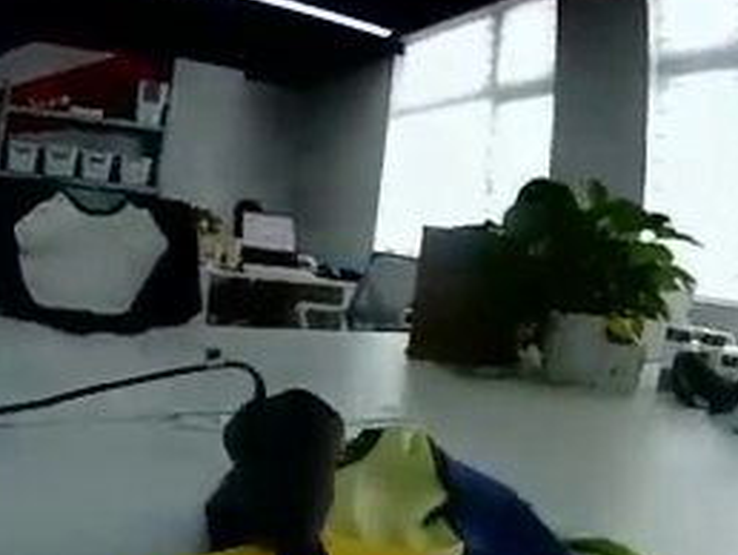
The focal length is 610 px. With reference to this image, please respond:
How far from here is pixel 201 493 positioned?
40.7 centimetres

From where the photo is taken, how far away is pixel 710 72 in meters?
2.40

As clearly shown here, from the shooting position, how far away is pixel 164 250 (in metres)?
1.20

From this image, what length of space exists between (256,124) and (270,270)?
2.62 metres

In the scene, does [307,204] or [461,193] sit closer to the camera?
[461,193]

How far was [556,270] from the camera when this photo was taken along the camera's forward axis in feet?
3.34

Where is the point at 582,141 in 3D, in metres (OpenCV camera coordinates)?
(1.151, -0.717, 3.025)

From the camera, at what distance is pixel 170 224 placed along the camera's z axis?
4.019ft

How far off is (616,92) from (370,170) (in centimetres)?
242.6

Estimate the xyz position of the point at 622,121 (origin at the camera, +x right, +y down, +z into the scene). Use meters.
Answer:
(1.298, -0.778, 2.793)

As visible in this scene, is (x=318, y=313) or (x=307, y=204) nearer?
(x=318, y=313)

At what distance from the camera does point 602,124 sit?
9.537 ft

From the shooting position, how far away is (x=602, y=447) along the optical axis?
0.65 m

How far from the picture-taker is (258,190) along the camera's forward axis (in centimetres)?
556.3

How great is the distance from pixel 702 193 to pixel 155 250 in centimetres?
237.9

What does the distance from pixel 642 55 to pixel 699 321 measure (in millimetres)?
1336

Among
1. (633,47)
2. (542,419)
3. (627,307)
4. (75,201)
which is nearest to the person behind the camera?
(542,419)

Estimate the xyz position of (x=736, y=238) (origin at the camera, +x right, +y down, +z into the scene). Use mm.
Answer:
(1635, -163, 2301)

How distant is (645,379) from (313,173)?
15.612 feet

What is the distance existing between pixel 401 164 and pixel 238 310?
1786mm

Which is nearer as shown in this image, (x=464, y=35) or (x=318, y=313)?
(x=318, y=313)

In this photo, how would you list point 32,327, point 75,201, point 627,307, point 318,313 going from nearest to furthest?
point 32,327, point 627,307, point 75,201, point 318,313

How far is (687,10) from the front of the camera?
2481mm
